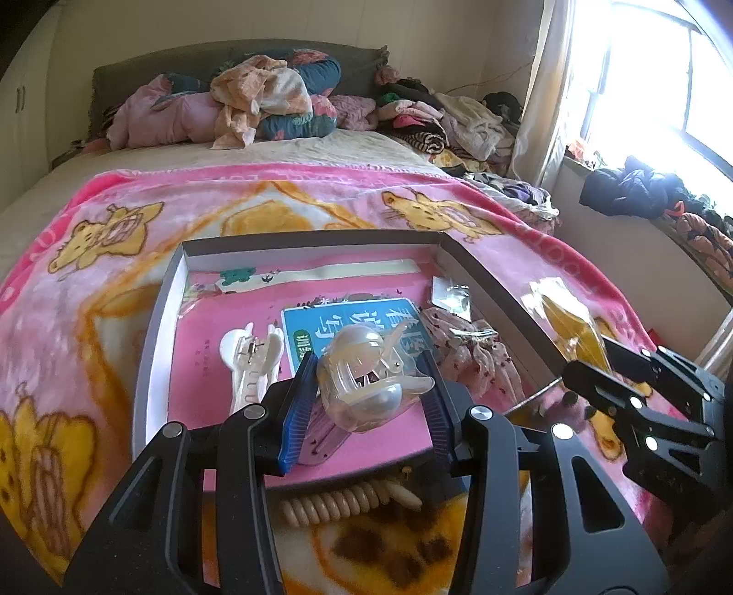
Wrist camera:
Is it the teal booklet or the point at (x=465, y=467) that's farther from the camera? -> The more distant is the teal booklet.
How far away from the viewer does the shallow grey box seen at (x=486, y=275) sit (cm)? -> It's 28 centimetres away.
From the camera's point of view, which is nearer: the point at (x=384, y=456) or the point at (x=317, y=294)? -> It's the point at (x=384, y=456).
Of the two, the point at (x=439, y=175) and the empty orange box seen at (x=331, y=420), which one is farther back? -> I don't see an empty orange box.
